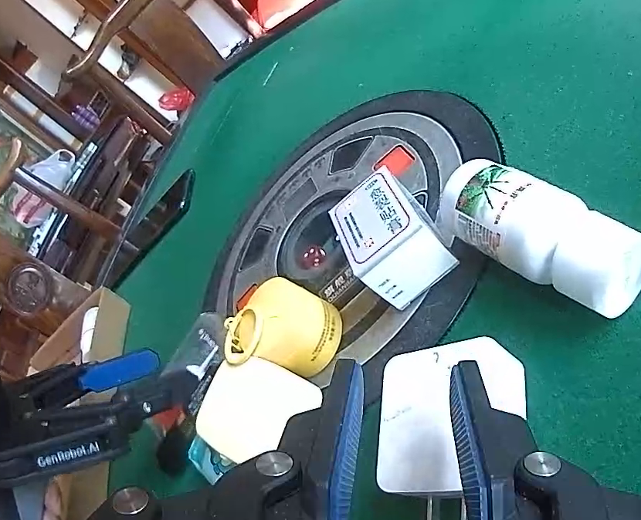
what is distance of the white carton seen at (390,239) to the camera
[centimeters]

About 18.3 centimeters

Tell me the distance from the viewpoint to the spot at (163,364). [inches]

About 13.8 inches

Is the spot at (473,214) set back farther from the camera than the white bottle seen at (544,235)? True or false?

True

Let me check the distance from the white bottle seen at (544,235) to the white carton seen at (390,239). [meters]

About 0.062 meters

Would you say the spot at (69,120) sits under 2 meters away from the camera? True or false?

False

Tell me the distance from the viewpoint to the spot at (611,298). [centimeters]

About 12.5 centimeters

